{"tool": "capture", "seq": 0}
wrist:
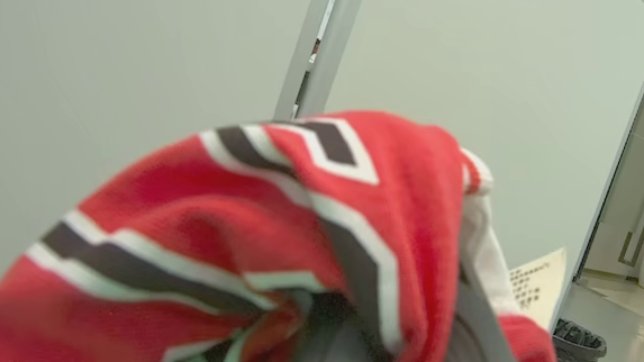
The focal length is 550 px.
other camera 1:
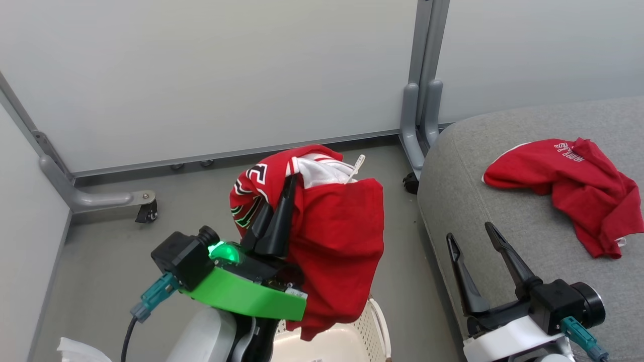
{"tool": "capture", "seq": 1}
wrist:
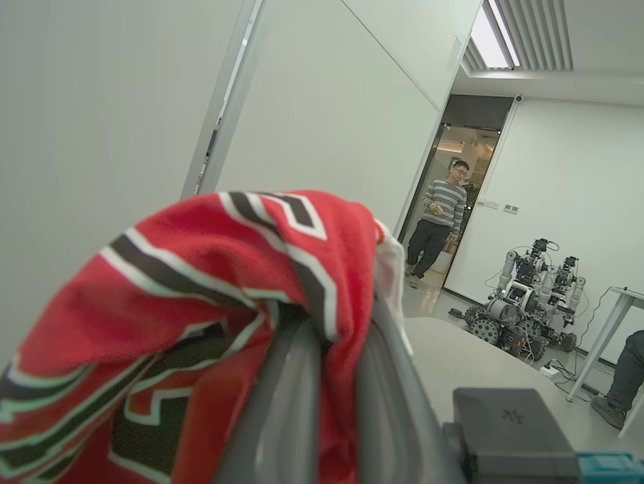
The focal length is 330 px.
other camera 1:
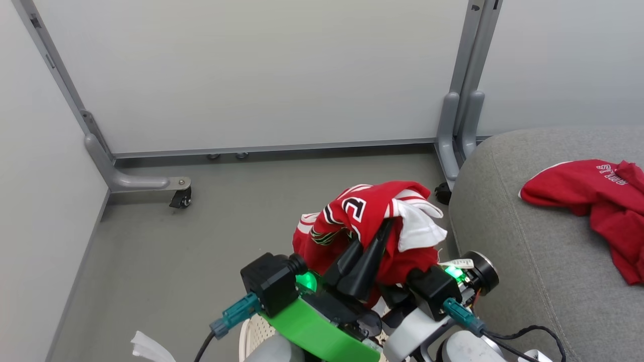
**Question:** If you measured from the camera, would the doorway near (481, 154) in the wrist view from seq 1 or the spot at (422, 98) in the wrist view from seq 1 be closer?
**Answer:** The spot at (422, 98) in the wrist view from seq 1

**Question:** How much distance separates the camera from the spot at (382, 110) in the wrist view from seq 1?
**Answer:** 1.229 m

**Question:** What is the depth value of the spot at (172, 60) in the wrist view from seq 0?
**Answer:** 0.740 m

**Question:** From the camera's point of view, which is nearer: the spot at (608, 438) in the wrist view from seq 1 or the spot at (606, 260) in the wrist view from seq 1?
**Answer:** The spot at (608, 438) in the wrist view from seq 1

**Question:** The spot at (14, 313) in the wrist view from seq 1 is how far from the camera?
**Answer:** 0.633 m

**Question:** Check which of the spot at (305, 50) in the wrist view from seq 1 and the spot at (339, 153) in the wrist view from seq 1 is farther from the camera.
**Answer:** The spot at (339, 153) in the wrist view from seq 1

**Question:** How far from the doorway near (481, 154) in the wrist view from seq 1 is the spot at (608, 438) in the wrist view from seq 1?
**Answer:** 3.653 m

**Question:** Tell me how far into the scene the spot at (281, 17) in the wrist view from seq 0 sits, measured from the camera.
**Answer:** 0.804 m

